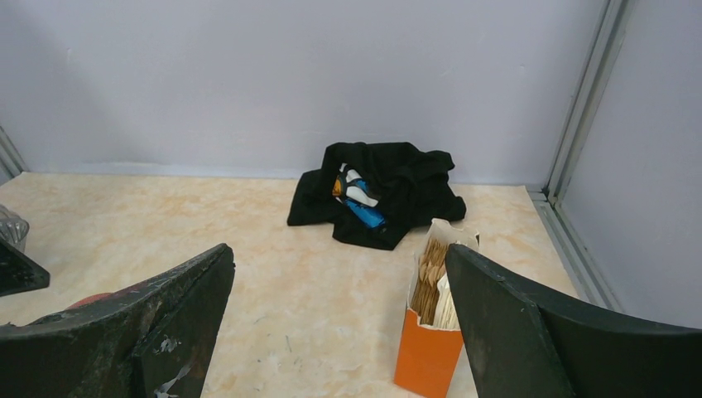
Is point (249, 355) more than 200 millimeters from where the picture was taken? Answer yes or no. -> yes
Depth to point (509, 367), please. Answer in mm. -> 94
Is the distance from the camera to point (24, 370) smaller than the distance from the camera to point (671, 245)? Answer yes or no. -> yes
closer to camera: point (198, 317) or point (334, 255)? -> point (198, 317)
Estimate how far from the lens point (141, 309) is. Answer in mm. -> 82
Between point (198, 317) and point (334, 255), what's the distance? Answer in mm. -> 449
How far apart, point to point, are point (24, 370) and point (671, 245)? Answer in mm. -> 583
